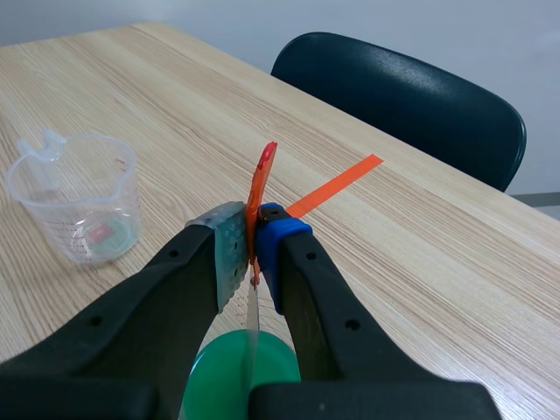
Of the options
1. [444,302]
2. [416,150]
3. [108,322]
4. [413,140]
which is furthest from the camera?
[413,140]

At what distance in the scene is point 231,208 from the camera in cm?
11.9

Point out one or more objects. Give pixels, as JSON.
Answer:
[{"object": "small red plastic clip", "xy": [265, 166]}]

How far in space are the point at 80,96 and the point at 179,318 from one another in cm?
56.0

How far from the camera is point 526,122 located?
110.8 cm

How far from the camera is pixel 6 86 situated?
0.53m

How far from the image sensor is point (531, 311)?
0.991 feet

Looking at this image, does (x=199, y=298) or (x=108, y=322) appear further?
(x=199, y=298)

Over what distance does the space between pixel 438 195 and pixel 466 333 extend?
177mm

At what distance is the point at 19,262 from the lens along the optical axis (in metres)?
0.31

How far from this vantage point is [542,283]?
32.5 cm

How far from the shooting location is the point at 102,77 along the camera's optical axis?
1.873 ft

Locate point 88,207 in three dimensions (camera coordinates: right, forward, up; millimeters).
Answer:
(-149, 257, 0)

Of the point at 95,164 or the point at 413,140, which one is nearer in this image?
the point at 95,164

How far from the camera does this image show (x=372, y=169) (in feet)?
1.43

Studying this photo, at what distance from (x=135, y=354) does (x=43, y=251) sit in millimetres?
318

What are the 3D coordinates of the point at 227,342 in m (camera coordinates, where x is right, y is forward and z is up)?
(-0.039, 0.233, -0.092)

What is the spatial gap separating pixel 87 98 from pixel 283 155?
0.32 m
